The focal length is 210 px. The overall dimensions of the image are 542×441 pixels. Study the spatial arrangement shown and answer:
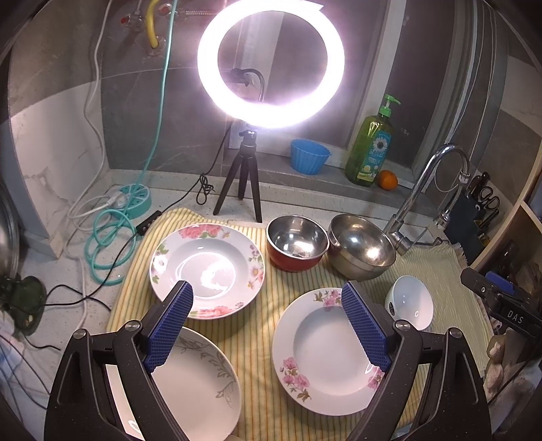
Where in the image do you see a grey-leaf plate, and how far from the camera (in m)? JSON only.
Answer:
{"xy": [200, 383], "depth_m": 0.194}

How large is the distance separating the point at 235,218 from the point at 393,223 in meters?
0.385

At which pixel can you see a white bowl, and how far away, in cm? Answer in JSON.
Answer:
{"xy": [412, 303], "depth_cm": 30.2}

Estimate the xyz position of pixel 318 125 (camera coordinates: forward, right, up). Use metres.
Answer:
(0.563, 0.153, 0.301)

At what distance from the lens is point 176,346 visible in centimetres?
22.0

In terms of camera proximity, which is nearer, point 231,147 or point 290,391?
point 290,391

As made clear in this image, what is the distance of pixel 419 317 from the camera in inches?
10.95

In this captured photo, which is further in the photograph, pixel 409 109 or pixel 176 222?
pixel 409 109

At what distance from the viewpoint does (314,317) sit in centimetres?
28.3

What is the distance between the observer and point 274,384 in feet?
0.697

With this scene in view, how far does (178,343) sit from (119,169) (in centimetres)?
50.8

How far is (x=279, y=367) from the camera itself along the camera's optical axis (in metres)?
0.211

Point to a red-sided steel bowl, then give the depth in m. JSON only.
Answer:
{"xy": [296, 242], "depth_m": 0.384}

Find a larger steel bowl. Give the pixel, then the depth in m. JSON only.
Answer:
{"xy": [361, 246], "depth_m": 0.394}

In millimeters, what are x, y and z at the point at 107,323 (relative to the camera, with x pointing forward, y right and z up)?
(213, -234, -143)

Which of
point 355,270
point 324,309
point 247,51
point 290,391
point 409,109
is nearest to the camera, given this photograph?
point 290,391

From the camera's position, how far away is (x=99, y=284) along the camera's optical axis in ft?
0.911

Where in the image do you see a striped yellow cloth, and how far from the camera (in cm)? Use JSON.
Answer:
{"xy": [257, 325], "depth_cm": 27.1}

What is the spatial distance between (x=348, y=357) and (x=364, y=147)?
49.8 centimetres

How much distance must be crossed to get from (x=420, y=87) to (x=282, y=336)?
0.837 metres

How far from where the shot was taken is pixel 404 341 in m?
0.057

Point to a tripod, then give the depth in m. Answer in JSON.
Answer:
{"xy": [244, 183], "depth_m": 0.489}

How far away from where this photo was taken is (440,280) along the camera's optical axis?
397 millimetres
